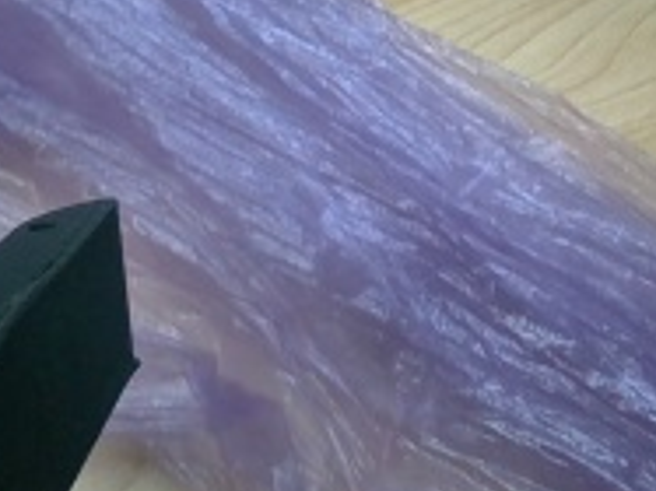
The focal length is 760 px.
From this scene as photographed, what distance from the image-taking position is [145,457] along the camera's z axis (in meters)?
0.130

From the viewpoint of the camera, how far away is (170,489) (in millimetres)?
127

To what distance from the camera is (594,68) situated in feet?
0.601

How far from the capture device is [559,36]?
189mm

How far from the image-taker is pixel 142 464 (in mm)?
129

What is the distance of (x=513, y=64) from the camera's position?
184 millimetres

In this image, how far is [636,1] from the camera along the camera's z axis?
19.7cm
